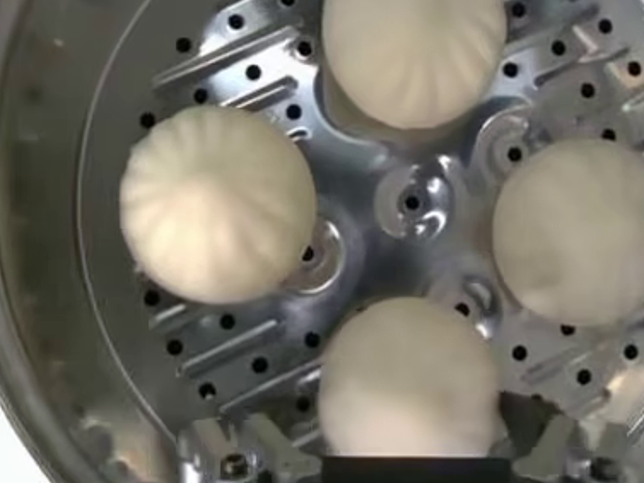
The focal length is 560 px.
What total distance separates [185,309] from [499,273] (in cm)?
13.8

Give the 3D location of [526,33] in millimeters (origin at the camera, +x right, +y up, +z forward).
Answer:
(92, 93, 248)

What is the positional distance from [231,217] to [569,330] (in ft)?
0.516

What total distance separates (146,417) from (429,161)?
164 millimetres

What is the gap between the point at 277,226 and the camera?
0.209m

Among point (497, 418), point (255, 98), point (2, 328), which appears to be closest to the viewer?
point (2, 328)

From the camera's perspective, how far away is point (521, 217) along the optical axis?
0.215m

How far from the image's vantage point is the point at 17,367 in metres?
0.173

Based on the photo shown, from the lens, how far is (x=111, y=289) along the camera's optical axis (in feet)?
0.802

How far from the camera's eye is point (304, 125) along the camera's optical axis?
9.90 inches

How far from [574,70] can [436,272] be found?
110mm

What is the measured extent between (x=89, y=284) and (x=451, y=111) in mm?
166

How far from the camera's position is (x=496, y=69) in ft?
0.731

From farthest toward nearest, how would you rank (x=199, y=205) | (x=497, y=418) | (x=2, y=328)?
(x=497, y=418) → (x=199, y=205) → (x=2, y=328)

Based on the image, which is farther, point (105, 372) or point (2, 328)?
point (105, 372)

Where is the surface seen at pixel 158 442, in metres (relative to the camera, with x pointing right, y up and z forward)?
(-0.067, -0.083, 0.232)

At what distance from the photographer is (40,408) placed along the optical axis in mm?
171

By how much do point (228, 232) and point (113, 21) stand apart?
10.8 cm

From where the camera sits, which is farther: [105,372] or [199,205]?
[105,372]

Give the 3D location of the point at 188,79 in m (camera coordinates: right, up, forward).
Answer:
(-0.057, 0.070, 0.253)

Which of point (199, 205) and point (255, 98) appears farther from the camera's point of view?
point (255, 98)

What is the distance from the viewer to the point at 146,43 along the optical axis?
0.251 meters

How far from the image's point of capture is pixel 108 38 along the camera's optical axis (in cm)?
24.2
